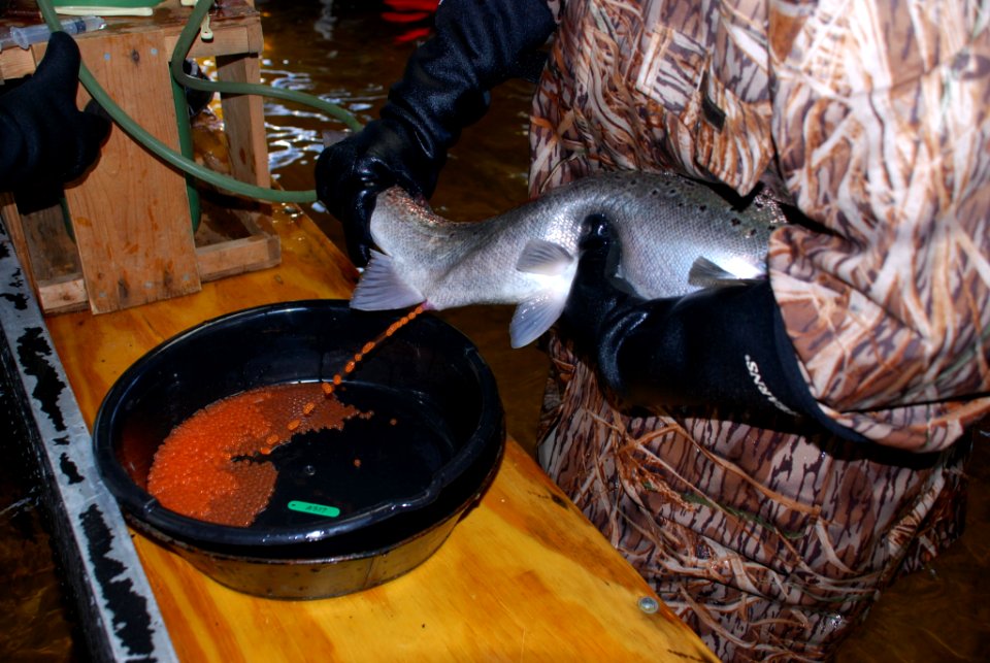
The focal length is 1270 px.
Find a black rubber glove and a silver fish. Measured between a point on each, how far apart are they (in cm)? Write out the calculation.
Black rubber glove: at (686, 341), depth ≈ 98.3 cm
Silver fish: at (549, 246), depth ≈ 109.7 cm
Offset across the image ≈ 12.9 cm
Depth offset = 109.7 - 98.3 = 11.4 cm
Total distance = sqrt(offset across the image^2 + depth offset^2) = sqrt(12.9^2 + 11.4^2) = 17.2 cm
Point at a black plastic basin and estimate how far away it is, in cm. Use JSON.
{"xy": [365, 495], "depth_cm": 112.9}
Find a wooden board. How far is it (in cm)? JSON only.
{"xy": [134, 187], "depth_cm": 134.0}
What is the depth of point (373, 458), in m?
1.175
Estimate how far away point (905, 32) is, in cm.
79.9
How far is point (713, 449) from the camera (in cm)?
111.4
